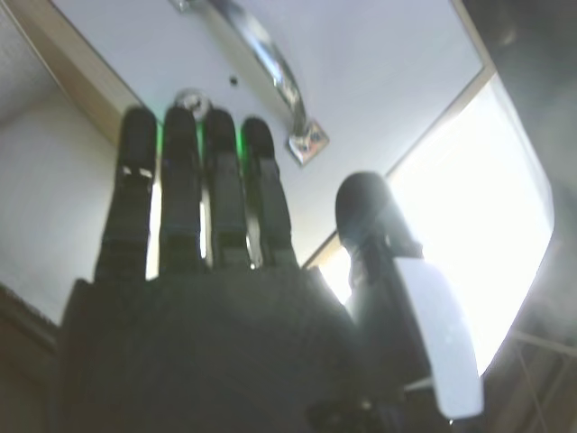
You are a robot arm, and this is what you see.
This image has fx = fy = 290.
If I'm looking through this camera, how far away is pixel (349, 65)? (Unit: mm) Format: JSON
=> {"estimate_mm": 210}
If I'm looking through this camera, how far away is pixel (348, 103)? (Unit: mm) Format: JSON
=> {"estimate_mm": 212}
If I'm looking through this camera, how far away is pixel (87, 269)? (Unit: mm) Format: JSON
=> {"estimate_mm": 313}
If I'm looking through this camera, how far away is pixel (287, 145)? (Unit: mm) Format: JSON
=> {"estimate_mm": 197}
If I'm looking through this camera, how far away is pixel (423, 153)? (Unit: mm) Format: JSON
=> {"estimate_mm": 238}
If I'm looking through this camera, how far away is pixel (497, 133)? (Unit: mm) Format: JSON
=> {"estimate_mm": 511}
